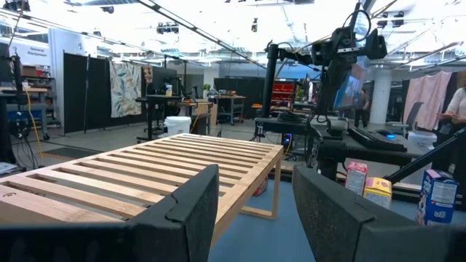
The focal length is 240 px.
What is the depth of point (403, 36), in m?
4.068
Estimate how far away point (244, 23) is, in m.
4.341
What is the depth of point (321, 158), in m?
0.710
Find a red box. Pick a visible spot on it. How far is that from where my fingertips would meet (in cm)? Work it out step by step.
Where the fingertips would meet: pixel (257, 174), depth ≈ 11.0 cm
Red box: pixel (357, 172), depth ≈ 38.3 cm
Ahead = object depth − fingertip depth = 38.3 − 11.0 = 27.3 cm
Right of the fingertips ≈ 18.9 cm
Down from the fingertips ≈ 4.5 cm
Distance = √(ahead² + right² + down²) = √(27.3² + 18.9² + 4.5²) = 33.5 cm
